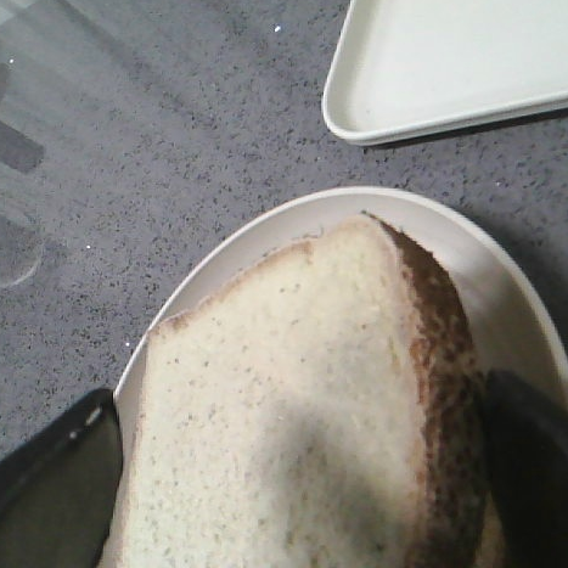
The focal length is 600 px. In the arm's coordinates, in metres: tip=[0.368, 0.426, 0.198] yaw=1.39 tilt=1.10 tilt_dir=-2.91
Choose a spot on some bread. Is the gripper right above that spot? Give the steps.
Bread: at (310, 437)
Spot straight below the gripper: (338, 438)
Gap right in the image ≈ -0.011 m
Gap up in the image ≈ 0.004 m
Image right, in the arm's axes = (cos(yaw), sin(yaw)) = (cos(1.39), sin(1.39)) = (0.180, 0.984)
Image up, in the arm's axes = (-sin(yaw), cos(yaw)) = (-0.984, 0.180)
Move = gap right · image right + gap up · image up = -0.011 · (0.180, 0.984) + 0.004 · (-0.984, 0.180) = (-0.006, -0.010) m
Target = tip + move = (0.368, 0.426) + (-0.006, -0.010) = (0.362, 0.416) m
Distance to move = √((-0.006)² + (-0.010)²) = 0.012 m
Lined up (within 0.02 m)? 0.012 < 0.02, so yes
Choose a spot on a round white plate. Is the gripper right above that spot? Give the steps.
Round white plate: at (512, 330)
Spot straight below the gripper: (338, 438)
Gap right in the image ≈ 0.021 m
Gap up in the image ≈ 0.039 m
Image right, in the arm's axes = (cos(yaw), sin(yaw)) = (cos(1.39), sin(1.39)) = (0.180, 0.984)
Image up, in the arm's axes = (-sin(yaw), cos(yaw)) = (-0.984, 0.180)
Move = gap right · image right + gap up · image up = 0.021 · (0.180, 0.984) + 0.039 · (-0.984, 0.180) = (-0.035, 0.028) m
Target = tip + move = (0.368, 0.426) + (-0.035, 0.028) = (0.333, 0.454) m
Distance to move = √((-0.035)² + 0.028²) = 0.045 m
Lined up (within 0.02 m)? 0.045 ≥ 0.02, so no
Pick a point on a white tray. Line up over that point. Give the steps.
White tray: at (434, 57)
Spot straight below the gripper: (338, 438)
Gap right in the image ≈ 0.011 m
Gap up in the image ≈ 0.186 m
Image right, in the arm's axes = (cos(yaw), sin(yaw)) = (cos(1.39), sin(1.39)) = (0.180, 0.984)
Image up, in the arm's axes = (-sin(yaw), cos(yaw)) = (-0.984, 0.180)
Move = gap right · image right + gap up · image up = 0.011 · (0.180, 0.984) + 0.186 · (-0.984, 0.180) = (-0.181, 0.044) m
Target = tip + move = (0.368, 0.426) + (-0.181, 0.044) = (0.187, 0.470) m
Distance to move = √((-0.181)² + 0.044²) = 0.186 m
Lined up before the move (within 0.02 m)? 0.186 ≥ 0.02, so no
